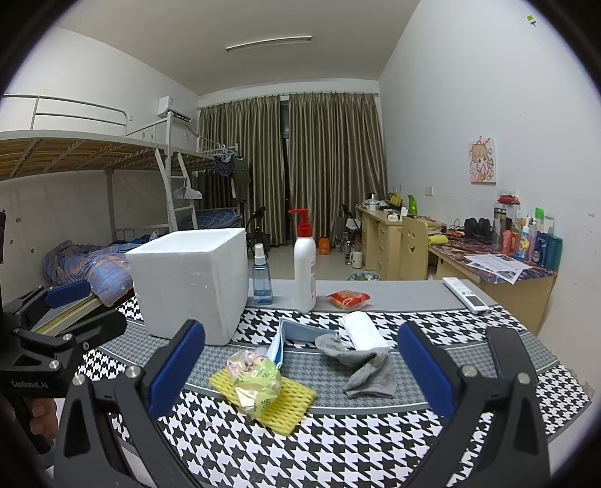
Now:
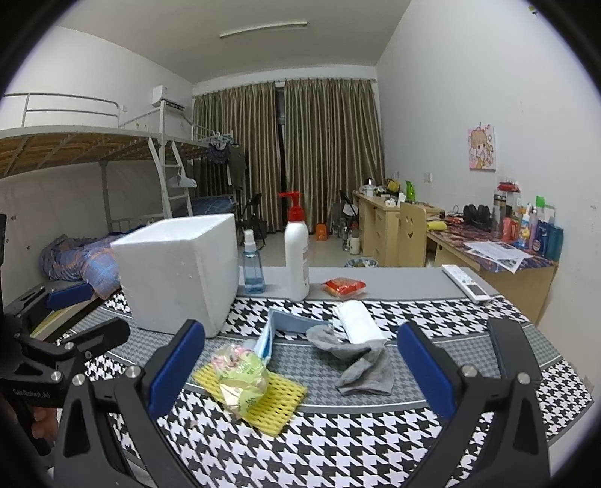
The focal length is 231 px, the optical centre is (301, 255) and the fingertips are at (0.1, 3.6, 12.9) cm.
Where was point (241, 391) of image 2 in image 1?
[256, 393]
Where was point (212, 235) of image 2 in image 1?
[226, 248]
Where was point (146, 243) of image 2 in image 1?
[162, 254]
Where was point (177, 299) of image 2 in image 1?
[190, 308]
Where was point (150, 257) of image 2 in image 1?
[166, 267]
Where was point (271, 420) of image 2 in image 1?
[283, 420]
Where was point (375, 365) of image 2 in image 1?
[380, 369]
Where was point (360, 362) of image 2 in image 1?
[366, 366]
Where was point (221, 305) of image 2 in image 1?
[232, 315]
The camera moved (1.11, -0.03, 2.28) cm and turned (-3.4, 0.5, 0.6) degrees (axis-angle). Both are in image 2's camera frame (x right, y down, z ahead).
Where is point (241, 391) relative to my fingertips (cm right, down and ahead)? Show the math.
Match in image 1: (256, 393)
Lens distortion: too large to triangulate
Estimated depth: about 19.3 cm
Right of the camera: about -5.9 cm
Down from the camera: about 13.3 cm
From the fingertips = (right, down, depth) - fingertips = (-5.9, 13.3, 19.3) - (0.1, 3.6, 12.9) = (-6.0, 9.7, 6.4) cm
Would the fingertips close on that exact spot? no
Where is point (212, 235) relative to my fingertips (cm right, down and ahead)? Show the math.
Match in image 1: (226, 248)
Lens distortion: too large to triangulate
Estimated depth: about 32.2 cm
Right of the camera: about -13.1 cm
Down from the camera: about -2.9 cm
From the fingertips = (right, down, depth) - fingertips = (-13.1, -2.9, 32.2) - (0.1, 3.6, 12.9) = (-13.2, -6.5, 19.3) cm
Would the fingertips close on that exact spot? no
